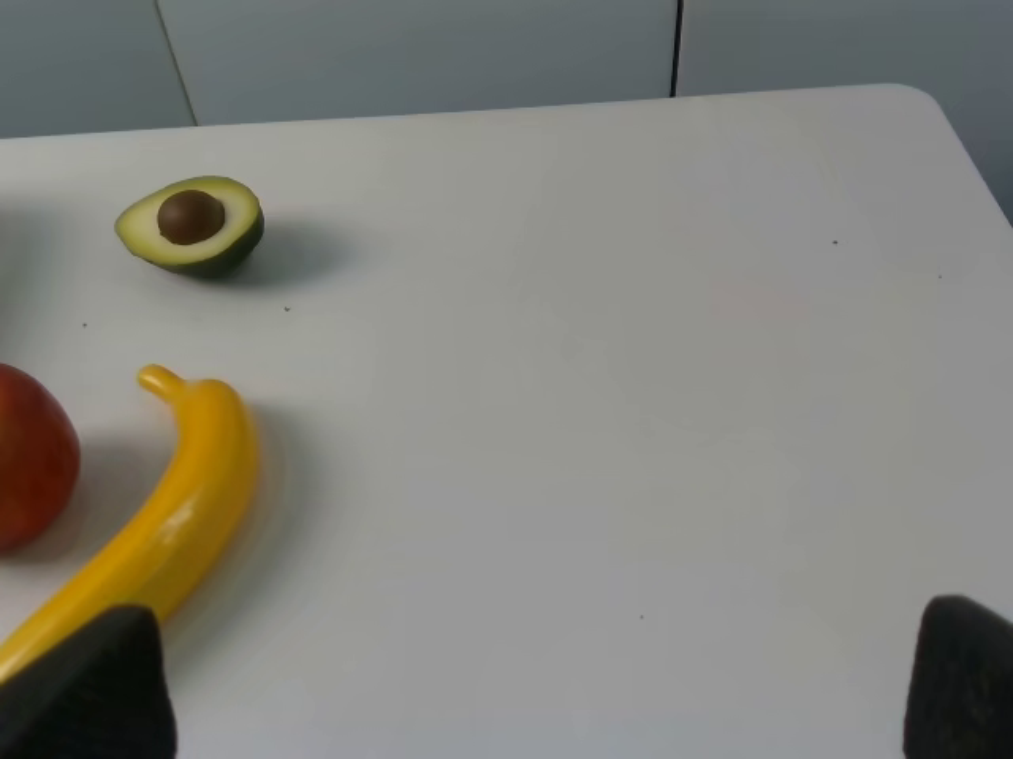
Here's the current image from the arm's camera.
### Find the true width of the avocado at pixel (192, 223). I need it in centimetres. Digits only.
8.1

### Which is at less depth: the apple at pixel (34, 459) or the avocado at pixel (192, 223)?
apple

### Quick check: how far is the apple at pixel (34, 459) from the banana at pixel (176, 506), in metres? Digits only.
0.064

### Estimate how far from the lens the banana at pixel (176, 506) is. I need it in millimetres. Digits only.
412

